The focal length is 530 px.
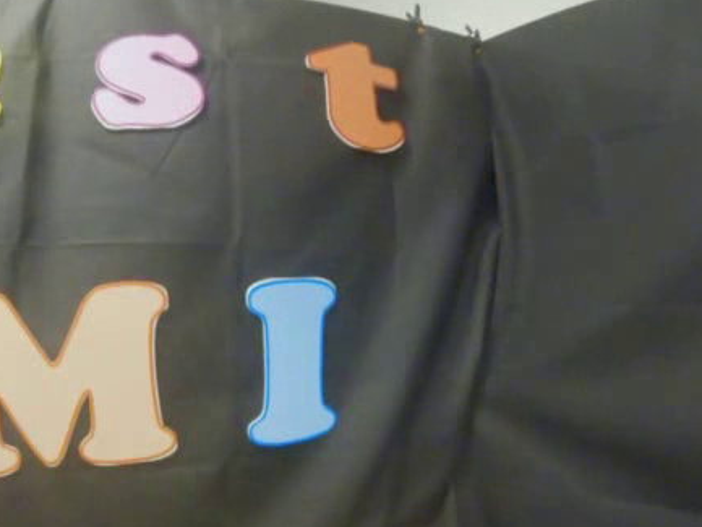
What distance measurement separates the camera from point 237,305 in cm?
84.9

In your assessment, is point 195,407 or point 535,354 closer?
point 195,407

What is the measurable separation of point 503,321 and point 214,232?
610 millimetres

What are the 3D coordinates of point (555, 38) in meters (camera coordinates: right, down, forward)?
(0.495, -0.581, 1.011)

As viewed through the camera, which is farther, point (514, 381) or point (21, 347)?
point (514, 381)

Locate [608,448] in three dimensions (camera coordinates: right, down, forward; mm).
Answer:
(463, 316, 764)

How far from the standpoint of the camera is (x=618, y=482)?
72.5 cm

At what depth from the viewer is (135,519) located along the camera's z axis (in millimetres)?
688

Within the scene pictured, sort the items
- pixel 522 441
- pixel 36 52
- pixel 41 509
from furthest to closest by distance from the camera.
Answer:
pixel 522 441, pixel 36 52, pixel 41 509

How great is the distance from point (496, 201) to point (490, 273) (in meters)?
0.186

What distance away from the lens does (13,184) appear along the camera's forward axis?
0.702 meters

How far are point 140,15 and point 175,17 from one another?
7.1 cm

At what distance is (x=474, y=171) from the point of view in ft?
3.667

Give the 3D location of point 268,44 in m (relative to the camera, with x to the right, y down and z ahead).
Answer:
(-0.135, -0.518, 0.988)

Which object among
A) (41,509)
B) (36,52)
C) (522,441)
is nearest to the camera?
(41,509)

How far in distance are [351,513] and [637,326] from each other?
65.2 centimetres

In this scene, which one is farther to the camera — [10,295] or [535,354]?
[535,354]

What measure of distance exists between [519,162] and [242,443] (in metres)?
0.863

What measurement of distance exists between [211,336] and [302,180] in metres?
0.364

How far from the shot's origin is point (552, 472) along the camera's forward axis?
84.5cm

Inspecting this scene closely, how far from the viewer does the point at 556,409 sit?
88.2 cm

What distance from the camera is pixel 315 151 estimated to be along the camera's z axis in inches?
38.48

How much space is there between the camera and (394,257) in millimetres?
1032
